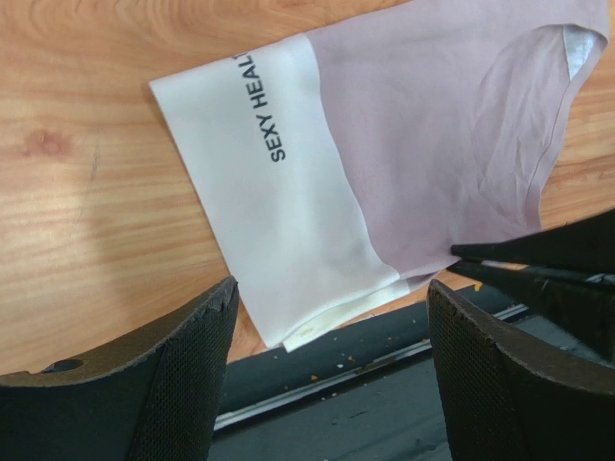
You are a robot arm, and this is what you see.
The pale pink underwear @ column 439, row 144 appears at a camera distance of 25 centimetres.
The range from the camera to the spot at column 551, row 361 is 8 centimetres.
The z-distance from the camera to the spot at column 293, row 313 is 23 centimetres.
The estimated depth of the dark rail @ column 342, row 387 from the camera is 25 centimetres.
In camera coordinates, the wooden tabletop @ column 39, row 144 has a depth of 18 centimetres.
